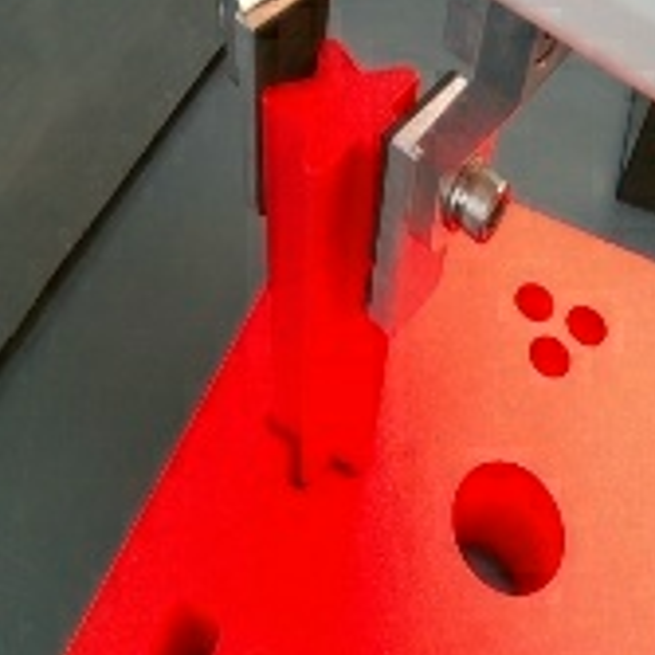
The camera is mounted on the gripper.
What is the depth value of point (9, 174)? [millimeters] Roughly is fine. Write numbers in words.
Two hundred ninety millimetres.
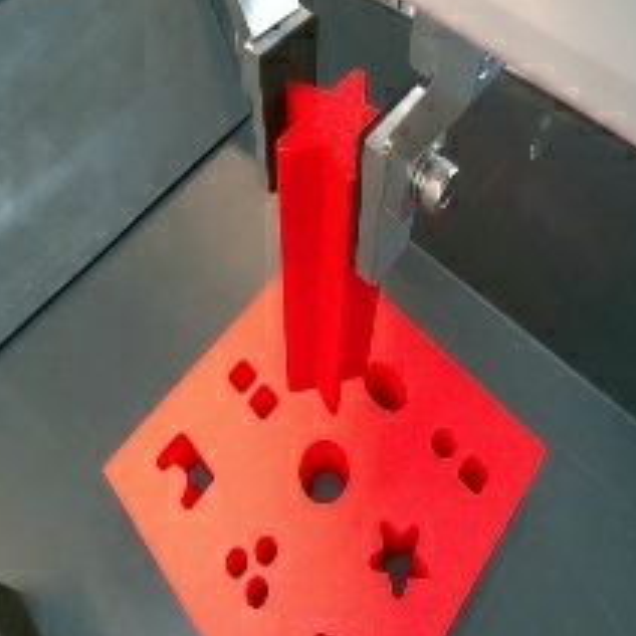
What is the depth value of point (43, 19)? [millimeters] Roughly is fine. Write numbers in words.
Four hundred thirty-five millimetres.
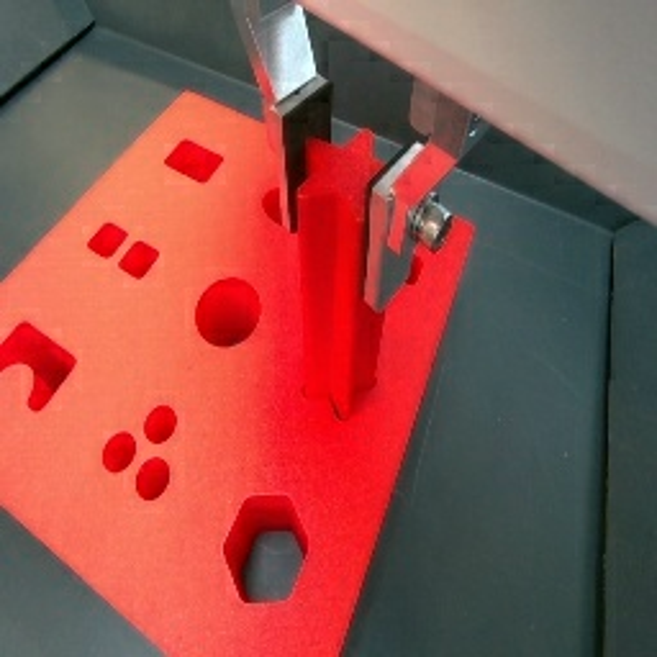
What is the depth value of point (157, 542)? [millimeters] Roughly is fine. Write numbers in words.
One hundred sixty-eight millimetres.
